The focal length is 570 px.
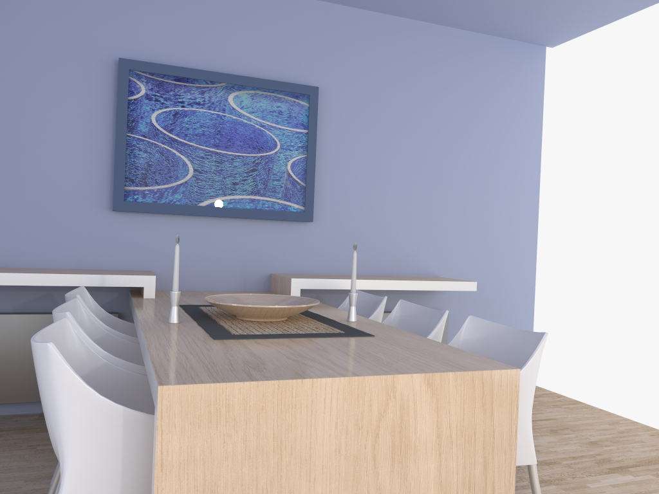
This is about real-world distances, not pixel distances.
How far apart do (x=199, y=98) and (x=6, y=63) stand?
1.07 metres

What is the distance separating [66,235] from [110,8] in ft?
4.53

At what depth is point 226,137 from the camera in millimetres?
3592

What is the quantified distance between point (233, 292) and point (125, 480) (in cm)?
219

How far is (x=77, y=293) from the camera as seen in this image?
277 cm

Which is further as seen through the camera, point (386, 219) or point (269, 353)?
point (386, 219)

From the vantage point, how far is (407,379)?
1.51m

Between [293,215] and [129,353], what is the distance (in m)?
1.64

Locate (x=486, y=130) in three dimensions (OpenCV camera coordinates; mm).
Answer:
(1204, -894, 4367)

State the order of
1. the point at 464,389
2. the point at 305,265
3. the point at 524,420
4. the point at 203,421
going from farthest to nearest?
the point at 305,265 → the point at 524,420 → the point at 464,389 → the point at 203,421

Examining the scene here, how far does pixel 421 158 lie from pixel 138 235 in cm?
204

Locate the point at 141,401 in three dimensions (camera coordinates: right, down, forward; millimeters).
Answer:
(-608, 500, 1850)

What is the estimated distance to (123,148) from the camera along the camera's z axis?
11.1 ft

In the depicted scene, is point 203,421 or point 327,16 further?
point 327,16

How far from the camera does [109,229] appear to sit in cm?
343

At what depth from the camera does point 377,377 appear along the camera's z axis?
1.48 m

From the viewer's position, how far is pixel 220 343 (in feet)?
6.02

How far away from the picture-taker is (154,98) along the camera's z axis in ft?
11.3

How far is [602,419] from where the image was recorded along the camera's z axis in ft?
12.0

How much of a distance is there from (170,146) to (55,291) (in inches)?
42.6

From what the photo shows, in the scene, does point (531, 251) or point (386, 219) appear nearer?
point (386, 219)

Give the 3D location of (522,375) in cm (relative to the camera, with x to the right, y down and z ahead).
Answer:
(63, 42, 184)

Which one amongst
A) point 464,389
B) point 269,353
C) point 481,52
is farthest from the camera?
point 481,52
